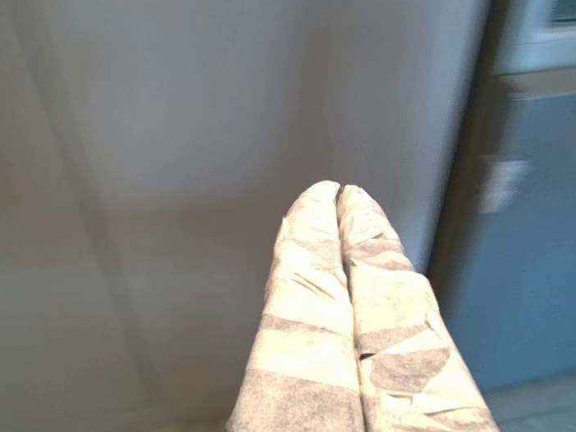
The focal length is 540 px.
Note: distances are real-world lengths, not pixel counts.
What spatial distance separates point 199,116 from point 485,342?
73.0 centimetres

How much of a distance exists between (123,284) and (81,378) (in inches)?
10.42

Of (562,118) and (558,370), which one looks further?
(558,370)

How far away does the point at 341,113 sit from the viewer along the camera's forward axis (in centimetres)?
73.0

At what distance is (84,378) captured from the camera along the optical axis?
98.9 centimetres

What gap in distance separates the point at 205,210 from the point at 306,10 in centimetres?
31.3

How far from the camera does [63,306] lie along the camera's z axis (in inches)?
33.44

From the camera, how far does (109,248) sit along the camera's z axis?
0.792m

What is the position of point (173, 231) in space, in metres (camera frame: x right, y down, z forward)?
(-0.170, 0.021, 0.800)

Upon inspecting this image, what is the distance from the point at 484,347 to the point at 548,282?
195mm

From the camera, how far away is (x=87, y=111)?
64.5 centimetres

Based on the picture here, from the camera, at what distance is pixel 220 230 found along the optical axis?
82.1 cm

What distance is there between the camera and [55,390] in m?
0.992

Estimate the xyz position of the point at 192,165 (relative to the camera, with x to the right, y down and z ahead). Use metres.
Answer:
(-0.129, -0.069, 0.730)

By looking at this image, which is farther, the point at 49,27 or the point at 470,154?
the point at 470,154

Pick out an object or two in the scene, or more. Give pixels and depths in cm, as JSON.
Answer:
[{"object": "cabinet door", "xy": [8, 135], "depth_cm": 64.0}]

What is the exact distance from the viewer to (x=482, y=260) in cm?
87.9

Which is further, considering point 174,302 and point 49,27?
point 174,302
